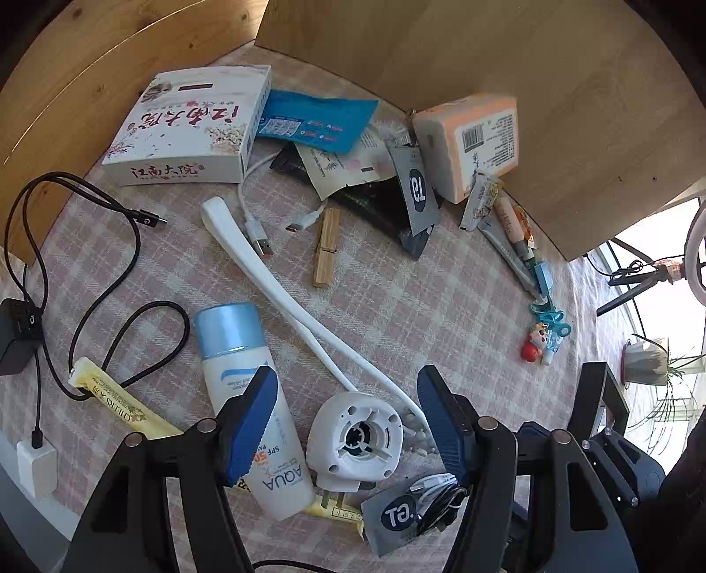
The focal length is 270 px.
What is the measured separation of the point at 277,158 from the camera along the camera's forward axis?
18.4cm

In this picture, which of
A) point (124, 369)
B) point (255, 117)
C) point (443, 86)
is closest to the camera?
point (124, 369)

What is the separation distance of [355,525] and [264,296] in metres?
0.187

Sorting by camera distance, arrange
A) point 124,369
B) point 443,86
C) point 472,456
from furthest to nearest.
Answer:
point 443,86 > point 124,369 > point 472,456

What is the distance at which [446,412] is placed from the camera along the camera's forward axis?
82mm

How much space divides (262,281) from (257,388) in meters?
0.072

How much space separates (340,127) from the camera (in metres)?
0.178

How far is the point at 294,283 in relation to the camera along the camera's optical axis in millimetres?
181

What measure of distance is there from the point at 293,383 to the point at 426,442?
0.384 ft

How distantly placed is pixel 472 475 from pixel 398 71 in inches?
13.81

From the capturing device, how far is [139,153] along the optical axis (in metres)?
0.124

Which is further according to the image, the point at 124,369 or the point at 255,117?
the point at 255,117

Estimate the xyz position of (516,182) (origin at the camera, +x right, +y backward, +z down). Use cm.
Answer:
(21.5, -27.7, -14.9)

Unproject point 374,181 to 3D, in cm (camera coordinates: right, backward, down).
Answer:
(1.9, -18.8, -8.7)

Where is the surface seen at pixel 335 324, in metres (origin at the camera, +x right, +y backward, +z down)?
(-0.009, -0.185, 0.018)

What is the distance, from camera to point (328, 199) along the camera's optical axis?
0.197 m

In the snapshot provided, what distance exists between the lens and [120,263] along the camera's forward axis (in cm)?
14.0

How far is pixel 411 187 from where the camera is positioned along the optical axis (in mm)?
188

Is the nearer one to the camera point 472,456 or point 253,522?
point 472,456

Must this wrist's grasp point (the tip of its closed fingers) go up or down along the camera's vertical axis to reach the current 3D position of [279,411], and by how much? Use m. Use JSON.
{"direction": "down", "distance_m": 0.030}

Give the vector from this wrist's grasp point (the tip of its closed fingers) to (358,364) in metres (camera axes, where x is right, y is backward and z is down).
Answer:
(0.007, -0.053, 0.011)

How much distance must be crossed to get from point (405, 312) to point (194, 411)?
6.57 inches

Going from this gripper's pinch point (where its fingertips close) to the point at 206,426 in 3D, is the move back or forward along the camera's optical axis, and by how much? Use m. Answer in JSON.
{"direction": "back", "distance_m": 0.054}

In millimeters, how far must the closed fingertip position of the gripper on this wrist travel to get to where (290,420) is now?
52

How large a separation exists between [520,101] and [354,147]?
0.210 metres

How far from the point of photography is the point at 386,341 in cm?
19.6

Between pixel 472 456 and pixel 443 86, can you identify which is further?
pixel 443 86
